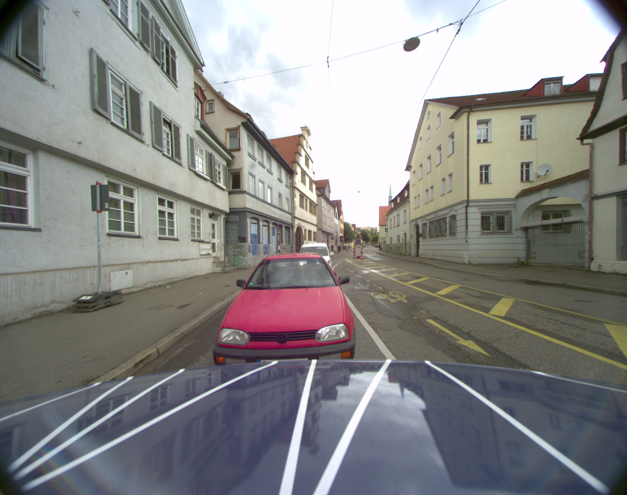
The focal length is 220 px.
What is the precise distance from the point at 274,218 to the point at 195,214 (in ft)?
26.9

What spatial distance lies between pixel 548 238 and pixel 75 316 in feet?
77.1

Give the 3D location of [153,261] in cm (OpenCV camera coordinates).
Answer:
(-573, 40, 782)

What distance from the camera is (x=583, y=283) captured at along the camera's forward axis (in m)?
8.57

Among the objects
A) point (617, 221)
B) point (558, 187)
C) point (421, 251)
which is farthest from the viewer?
point (421, 251)

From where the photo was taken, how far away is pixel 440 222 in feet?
65.1

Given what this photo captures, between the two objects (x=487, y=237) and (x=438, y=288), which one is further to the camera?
(x=487, y=237)

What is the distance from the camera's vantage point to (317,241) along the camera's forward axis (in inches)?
1351

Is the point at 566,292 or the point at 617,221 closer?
the point at 566,292

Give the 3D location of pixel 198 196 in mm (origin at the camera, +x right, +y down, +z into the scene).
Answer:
(-5456, -2518, 10373)

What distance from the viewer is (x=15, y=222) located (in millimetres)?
4519

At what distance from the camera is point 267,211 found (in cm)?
1758

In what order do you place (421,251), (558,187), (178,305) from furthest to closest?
(421,251), (558,187), (178,305)

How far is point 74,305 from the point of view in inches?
193

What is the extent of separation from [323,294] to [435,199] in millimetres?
20750

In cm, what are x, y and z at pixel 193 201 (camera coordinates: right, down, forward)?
(-547, -218, 992)

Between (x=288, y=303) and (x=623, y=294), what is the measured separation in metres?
10.6

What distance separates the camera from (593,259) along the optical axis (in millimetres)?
10518

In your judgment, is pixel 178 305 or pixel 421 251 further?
pixel 421 251

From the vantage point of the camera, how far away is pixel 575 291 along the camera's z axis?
25.4 feet

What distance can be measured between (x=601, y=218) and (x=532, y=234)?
5031 millimetres

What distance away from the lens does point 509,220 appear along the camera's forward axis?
15.4m

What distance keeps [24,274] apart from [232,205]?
1044 centimetres
